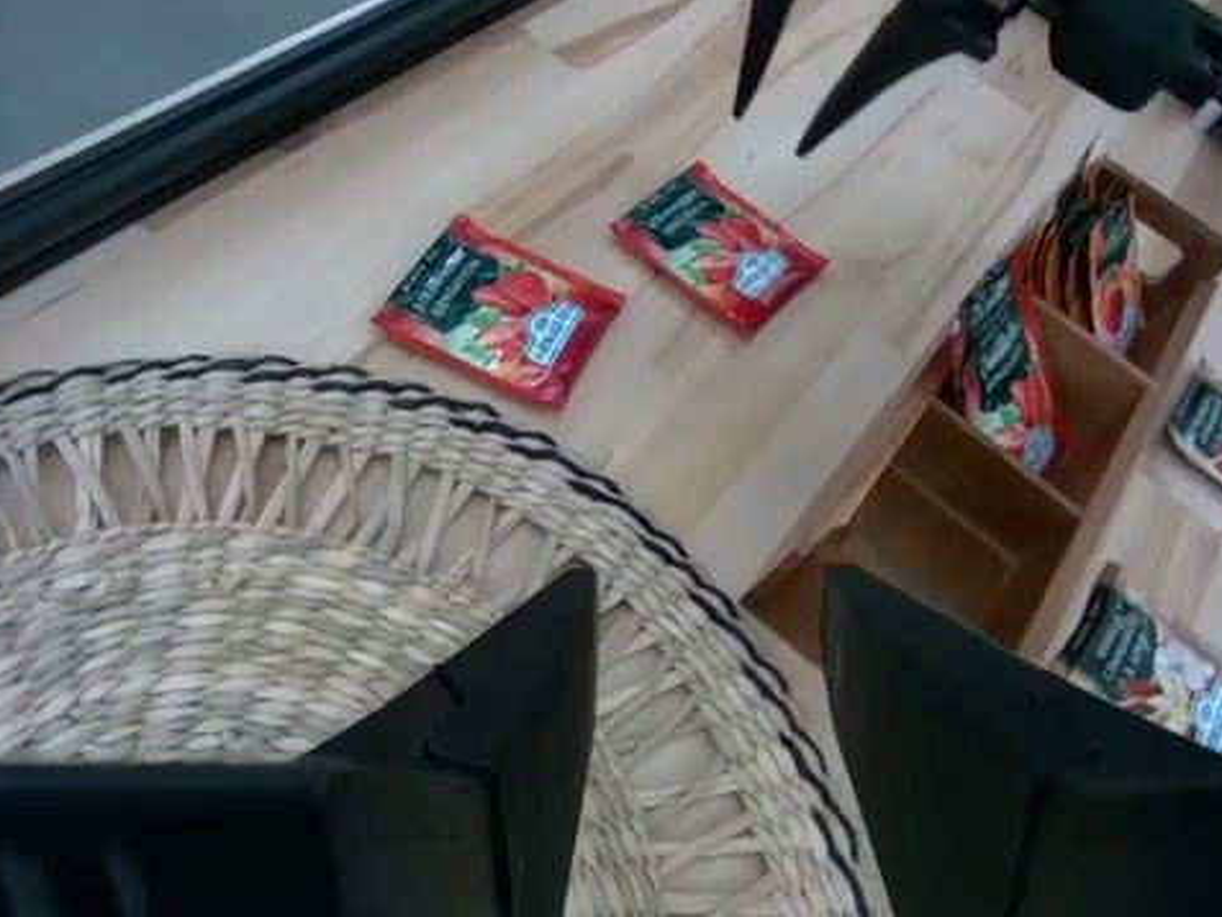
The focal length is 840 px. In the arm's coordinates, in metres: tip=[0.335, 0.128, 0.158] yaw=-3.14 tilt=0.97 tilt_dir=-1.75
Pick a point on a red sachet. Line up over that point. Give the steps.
Red sachet: pixel (489, 309)
Spot straight below the gripper: (541, 825)
Gap right in the image: about -0.034 m
Gap up in the image: about 0.174 m
Image right, in the arm's axes = (cos(yaw), sin(yaw)) = (cos(-3.14), sin(-3.14)) = (-1.000, -0.002)
Image up, in the arm's axes = (-sin(yaw), cos(yaw)) = (0.002, -1.000)
Move = gap right * image right + gap up * image up = -0.034 * (-1.000, -0.002) + 0.174 * (0.002, -1.000) = (0.034, -0.174) m
Goal = tip + move = (0.335, 0.128) + (0.034, -0.174) = (0.369, -0.046) m
Distance to move = sqrt(0.034^2 + (-0.174)^2) = 0.177 m
Lined up already (within 0.02 m)? 0.177 >= 0.02, so no
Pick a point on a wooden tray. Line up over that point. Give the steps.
Wooden tray: pixel (979, 532)
Spot straight below the gripper: (541, 825)
Gap right in the image: about 0.154 m
Gap up in the image: about 0.106 m
Image right, in the arm's axes = (cos(yaw), sin(yaw)) = (cos(-3.14), sin(-3.14)) = (-1.000, -0.002)
Image up, in the arm's axes = (-sin(yaw), cos(yaw)) = (0.002, -1.000)
Move = gap right * image right + gap up * image up = 0.154 * (-1.000, -0.002) + 0.106 * (0.002, -1.000) = (-0.154, -0.106) m
Goal = tip + move = (0.335, 0.128) + (-0.154, -0.106) = (0.181, 0.022) m
Distance to move = sqrt((-0.154)^2 + (-0.106)^2) = 0.187 m
Lined up already (within 0.02 m)? 0.187 >= 0.02, so no
